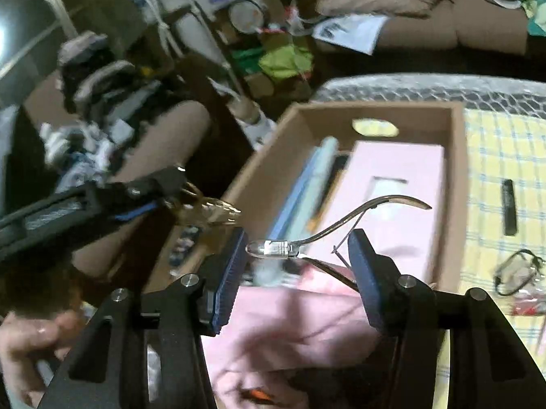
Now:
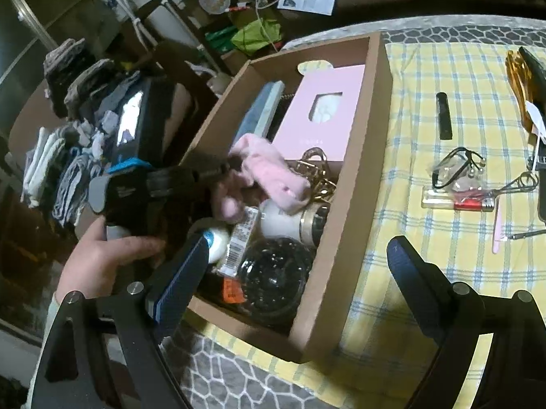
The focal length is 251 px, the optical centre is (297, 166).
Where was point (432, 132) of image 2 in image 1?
[496, 226]
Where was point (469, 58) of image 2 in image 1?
[531, 137]
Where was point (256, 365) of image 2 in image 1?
out of view
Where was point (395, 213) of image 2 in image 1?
hidden
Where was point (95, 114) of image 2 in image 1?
[106, 118]
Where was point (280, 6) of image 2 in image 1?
[316, 36]
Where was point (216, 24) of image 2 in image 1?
[244, 44]
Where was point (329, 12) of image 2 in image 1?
[369, 51]
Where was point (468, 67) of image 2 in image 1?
[530, 148]
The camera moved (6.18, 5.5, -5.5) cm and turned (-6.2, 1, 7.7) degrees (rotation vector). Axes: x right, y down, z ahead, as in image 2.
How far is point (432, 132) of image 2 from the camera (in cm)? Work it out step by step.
In image 1: (496, 226)
Lens distortion: too large to triangulate
Depth ≈ 27.3 cm
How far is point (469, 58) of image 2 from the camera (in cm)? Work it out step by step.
In image 1: (531, 137)
Lens distortion: too large to triangulate
Depth ≈ 30.5 cm
